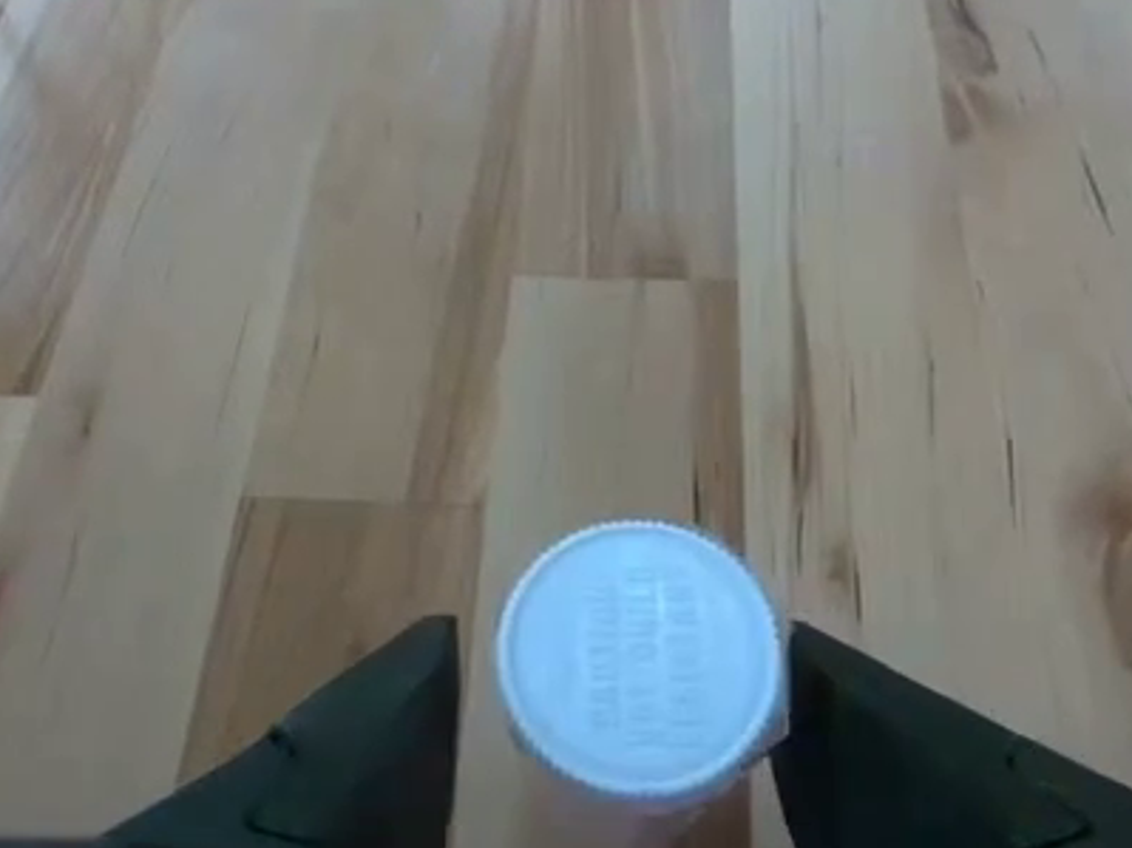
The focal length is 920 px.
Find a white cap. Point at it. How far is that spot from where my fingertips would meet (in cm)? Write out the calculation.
Where the fingertips would meet: pixel (628, 664), depth ≈ 11.0 cm
White cap: pixel (639, 662), depth ≈ 8.3 cm
Ahead = object depth − fingertip depth = 8.3 − 11.0 = -2.7 cm
Right of the fingertips ≈ -0.1 cm
Down from the fingertips ≈ -0.5 cm
Distance = √(ahead² + right² + down²) = √((-2.7)² + (-0.1)² + (-0.5)²) = 2.7 cm
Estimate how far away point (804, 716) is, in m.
0.09
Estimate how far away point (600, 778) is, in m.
0.08
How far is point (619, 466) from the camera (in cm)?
15.9
